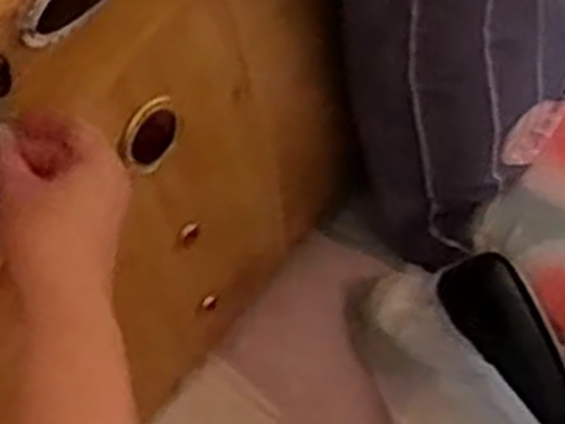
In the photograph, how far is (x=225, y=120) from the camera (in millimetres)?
757

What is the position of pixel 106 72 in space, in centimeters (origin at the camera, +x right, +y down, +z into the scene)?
(-10.1, -8.0, 61.4)

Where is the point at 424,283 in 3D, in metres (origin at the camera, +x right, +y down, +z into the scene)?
(0.125, 0.063, 0.958)

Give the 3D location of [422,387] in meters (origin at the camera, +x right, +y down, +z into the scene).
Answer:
(0.119, 0.148, 0.922)

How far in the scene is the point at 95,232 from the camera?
0.486 meters

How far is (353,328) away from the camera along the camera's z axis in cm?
96.8

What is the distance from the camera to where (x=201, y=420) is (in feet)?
3.055

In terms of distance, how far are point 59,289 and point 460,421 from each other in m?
0.514

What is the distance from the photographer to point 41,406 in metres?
0.438

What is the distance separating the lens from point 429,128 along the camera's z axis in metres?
0.869

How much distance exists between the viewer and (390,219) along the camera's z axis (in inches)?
39.09

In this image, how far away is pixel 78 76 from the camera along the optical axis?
1.978 ft

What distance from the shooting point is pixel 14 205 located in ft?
1.685

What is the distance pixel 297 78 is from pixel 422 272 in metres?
0.275
